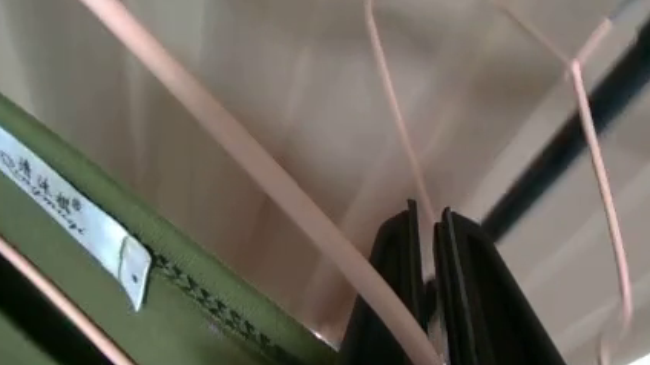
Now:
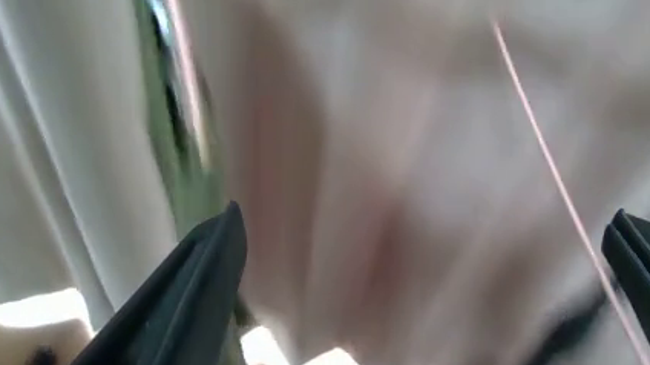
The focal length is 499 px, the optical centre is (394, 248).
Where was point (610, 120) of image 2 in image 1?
[476, 97]
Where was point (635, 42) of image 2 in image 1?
[496, 26]
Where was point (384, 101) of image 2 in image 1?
[257, 66]
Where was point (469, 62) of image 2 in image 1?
[342, 32]
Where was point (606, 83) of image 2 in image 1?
[471, 62]
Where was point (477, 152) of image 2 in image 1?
[354, 121]
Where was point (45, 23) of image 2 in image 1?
out of view
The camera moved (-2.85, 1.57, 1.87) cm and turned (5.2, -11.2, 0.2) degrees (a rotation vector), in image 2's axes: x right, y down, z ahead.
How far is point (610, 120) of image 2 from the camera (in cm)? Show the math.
Match in image 1: (476, 97)
Lens distortion: small
Corrected for the turn = (476, 97) rotated by (-5.2, 11.2, -0.2) degrees = (577, 138)
Shift in x = 577 - 610 = -33 px
Pixels from centre = 577 - 394 = 183 px
Depth = (focal length * move right - pixels from centre * move ahead) / shift = (499 * (-2.85) - 183 * 1.87) / (-33) = (-1422.15 - 342.21) / (-33) = -1764.36 / (-33) = 53.5 cm
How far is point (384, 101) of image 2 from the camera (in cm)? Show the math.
Match in image 1: (257, 66)
Lens distortion: small
Corrected for the turn = (257, 66) rotated by (-5.2, 11.2, -0.2) degrees = (360, 121)
Shift in x = 360 - 384 = -24 px
Pixels from centre = 360 - 394 = -34 px
Depth = (focal length * move right - pixels from centre * move ahead) / shift = (499 * (-2.85) - (-34) * 1.87) / (-24) = (-1422.15 - (-63.58)) / (-24) = -1358.57 / (-24) = 56.6 cm
